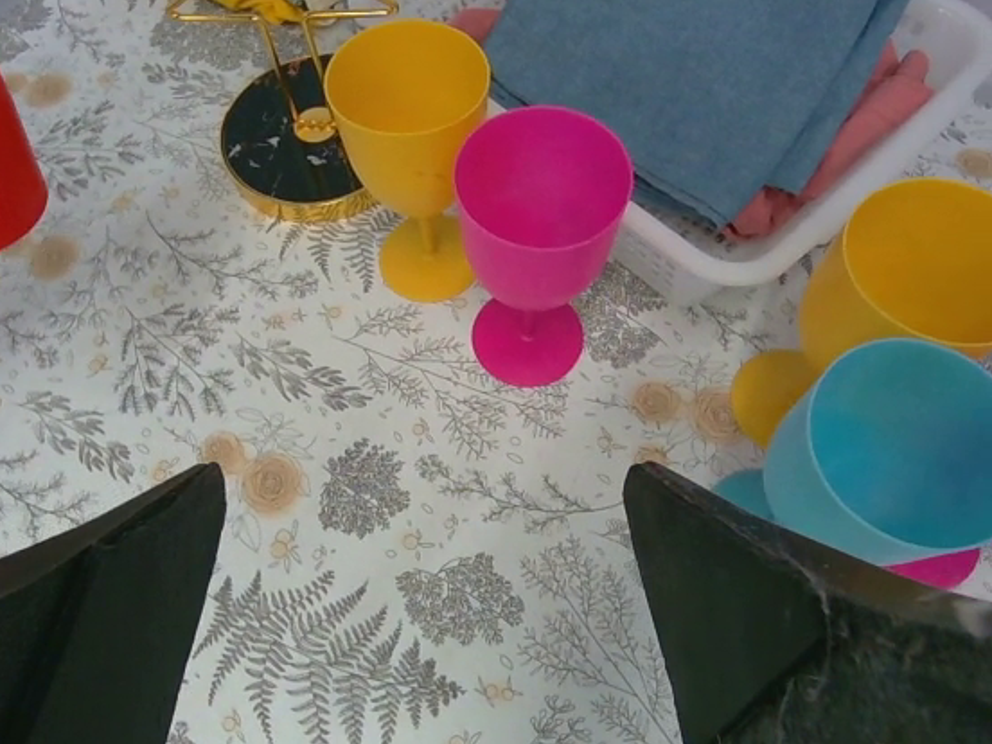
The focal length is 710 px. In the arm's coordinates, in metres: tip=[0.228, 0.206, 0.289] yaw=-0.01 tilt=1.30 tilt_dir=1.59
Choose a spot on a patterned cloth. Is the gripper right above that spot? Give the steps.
Patterned cloth: pixel (451, 651)
Where the gripper would land: (476, 620)
Offset right in the picture ≈ -0.014 m
Offset up in the picture ≈ -0.017 m
Picture right, in the arm's axes = (cos(yaw), sin(yaw)) = (cos(-0.01), sin(-0.01)) = (1.000, -0.010)
Picture up, in the arm's axes = (-sin(yaw), cos(yaw)) = (0.010, 1.000)
Move = offset right · picture right + offset up · picture up = -0.014 · (1.000, -0.010) + (-0.017) · (0.010, 1.000) = (-0.014, -0.017) m
Goal = tip + move = (0.228, 0.206) + (-0.014, -0.017) = (0.214, 0.189) m
Length of the move = √((-0.014)² + (-0.017)²) = 0.022 m
Lined up (within 0.02 m)? 0.022 ≥ 0.02, so no
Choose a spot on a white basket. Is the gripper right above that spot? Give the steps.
White basket: pixel (683, 261)
Where the gripper would land: (476, 620)
Offset right in the picture ≈ 0.117 m
Offset up in the picture ≈ 0.168 m
Picture right, in the arm's axes = (cos(yaw), sin(yaw)) = (cos(-0.01), sin(-0.01)) = (1.000, -0.010)
Picture up, in the arm's axes = (-sin(yaw), cos(yaw)) = (0.010, 1.000)
Move = offset right · picture right + offset up · picture up = 0.117 · (1.000, -0.010) + 0.168 · (0.010, 1.000) = (0.119, 0.167) m
Goal = tip + move = (0.228, 0.206) + (0.119, 0.167) = (0.347, 0.373) m
Length of the move = √(0.119² + 0.167²) = 0.205 m
Lined up (within 0.02 m)? 0.205 ≥ 0.02, so no
